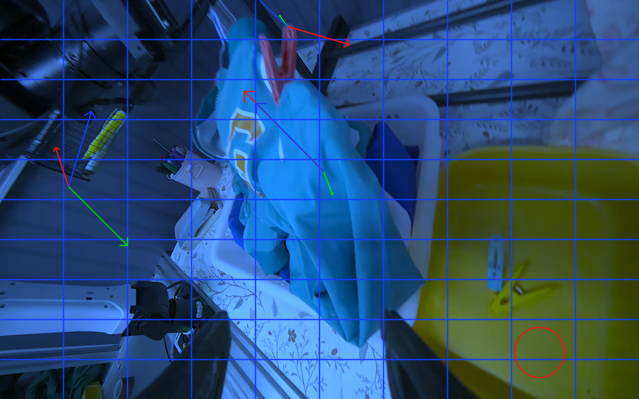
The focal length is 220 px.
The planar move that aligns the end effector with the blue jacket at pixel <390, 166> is 9 cm right and 1 cm up.
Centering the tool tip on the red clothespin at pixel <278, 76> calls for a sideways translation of 3 cm left.
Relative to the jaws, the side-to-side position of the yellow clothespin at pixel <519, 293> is 22 cm right.
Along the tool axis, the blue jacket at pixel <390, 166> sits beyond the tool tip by 17 cm.
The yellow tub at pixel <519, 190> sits 30 cm from the gripper's fingertips.
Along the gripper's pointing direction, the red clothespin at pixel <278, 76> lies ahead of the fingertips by 14 cm.
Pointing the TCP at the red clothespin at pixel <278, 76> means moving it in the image up.
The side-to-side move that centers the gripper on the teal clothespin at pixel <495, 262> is 21 cm right.
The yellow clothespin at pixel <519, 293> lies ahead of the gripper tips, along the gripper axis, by 11 cm.
